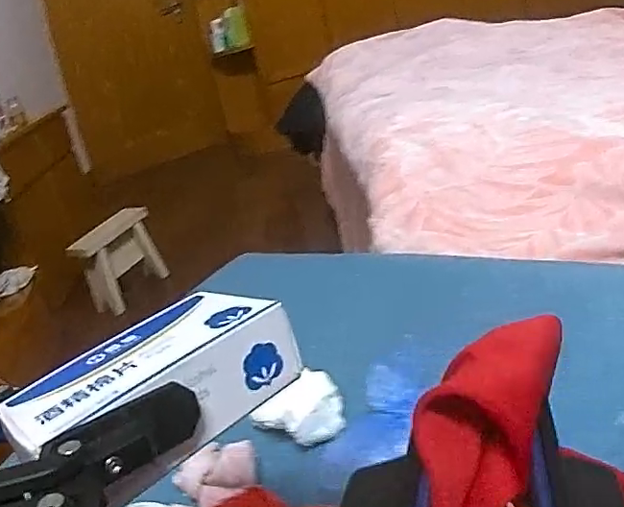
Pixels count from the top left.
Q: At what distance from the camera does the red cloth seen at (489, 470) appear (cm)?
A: 9.9
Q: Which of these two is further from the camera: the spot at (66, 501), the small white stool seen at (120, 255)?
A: small white stool seen at (120, 255)
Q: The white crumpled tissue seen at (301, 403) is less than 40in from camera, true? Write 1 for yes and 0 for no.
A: 1
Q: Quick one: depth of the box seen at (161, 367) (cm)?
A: 18.1
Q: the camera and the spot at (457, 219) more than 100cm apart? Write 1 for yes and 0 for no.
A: 0
